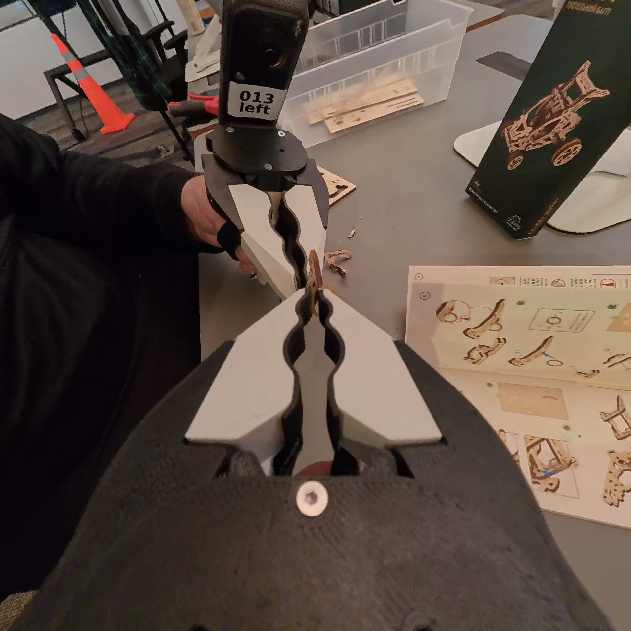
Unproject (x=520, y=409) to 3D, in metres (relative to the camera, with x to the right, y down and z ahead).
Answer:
(0.152, 0.070, 0.196)

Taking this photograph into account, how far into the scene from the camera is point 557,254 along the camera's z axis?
257 mm

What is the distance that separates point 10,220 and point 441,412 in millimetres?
366

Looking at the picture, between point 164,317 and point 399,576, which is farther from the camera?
point 164,317

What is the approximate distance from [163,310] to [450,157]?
0.43 m

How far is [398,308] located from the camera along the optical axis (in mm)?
264

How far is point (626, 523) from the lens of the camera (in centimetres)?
15.6

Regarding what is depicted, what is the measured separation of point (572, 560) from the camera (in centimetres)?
15.4

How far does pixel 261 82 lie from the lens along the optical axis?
0.17 metres

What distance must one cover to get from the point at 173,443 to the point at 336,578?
44mm

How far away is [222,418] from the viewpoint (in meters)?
0.07

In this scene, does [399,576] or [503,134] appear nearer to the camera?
[399,576]

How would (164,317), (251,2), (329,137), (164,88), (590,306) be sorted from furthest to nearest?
1. (164,88)
2. (329,137)
3. (164,317)
4. (590,306)
5. (251,2)

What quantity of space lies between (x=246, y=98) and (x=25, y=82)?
17.798 ft

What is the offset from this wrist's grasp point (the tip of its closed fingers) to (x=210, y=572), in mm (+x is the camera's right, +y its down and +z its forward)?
(-17, 55, -112)

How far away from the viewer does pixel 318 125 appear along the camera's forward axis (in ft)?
1.44

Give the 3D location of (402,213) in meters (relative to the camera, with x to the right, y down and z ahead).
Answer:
(0.109, -0.127, 0.332)

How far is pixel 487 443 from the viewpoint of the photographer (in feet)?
0.21

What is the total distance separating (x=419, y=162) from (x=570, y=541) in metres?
0.42

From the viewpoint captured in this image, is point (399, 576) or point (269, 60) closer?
point (399, 576)

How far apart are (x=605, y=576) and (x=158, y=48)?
3.01 metres

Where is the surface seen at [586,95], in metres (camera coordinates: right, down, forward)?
(0.198, -0.161, 0.194)

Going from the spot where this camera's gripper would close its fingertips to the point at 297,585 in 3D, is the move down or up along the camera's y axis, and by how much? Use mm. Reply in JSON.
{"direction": "down", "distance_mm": 55}

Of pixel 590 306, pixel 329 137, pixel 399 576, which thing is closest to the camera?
pixel 399 576

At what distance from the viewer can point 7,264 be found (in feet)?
0.71

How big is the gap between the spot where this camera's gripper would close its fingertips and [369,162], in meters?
0.34

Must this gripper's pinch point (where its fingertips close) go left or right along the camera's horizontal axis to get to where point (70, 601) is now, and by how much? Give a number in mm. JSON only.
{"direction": "left", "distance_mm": 37}
